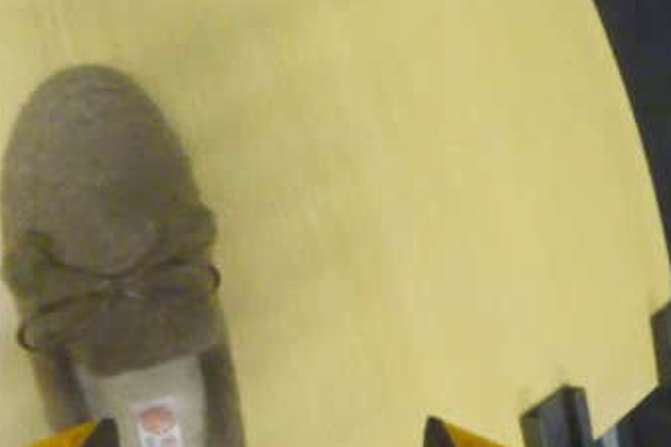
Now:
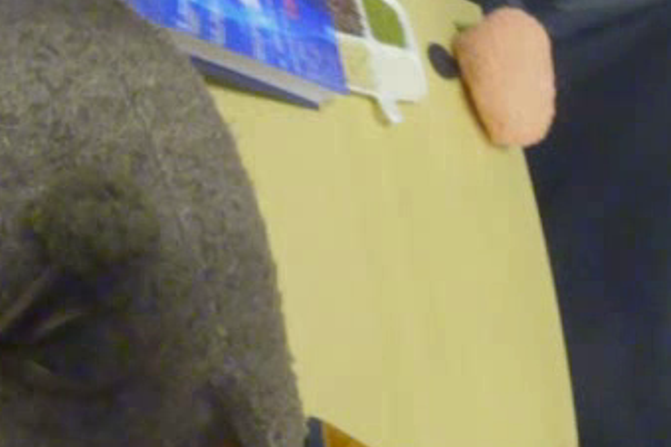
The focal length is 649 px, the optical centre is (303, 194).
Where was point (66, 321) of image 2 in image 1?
moved
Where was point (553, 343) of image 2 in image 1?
[620, 138]
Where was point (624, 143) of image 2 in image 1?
out of view
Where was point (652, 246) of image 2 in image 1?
out of view
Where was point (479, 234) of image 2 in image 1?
out of view
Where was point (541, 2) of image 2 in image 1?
out of view
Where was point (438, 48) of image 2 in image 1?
out of view
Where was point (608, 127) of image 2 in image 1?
out of view
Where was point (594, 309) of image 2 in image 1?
out of view
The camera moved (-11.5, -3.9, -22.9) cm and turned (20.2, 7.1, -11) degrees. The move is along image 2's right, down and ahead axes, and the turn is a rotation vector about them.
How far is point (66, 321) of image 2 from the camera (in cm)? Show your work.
Match in image 1: it moved, so can't triangulate
Depth ≈ 10.8 cm
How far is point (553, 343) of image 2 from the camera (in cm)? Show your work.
Match in image 1: (620, 138)
Lens distortion: too large to triangulate
Depth ≈ 72.7 cm
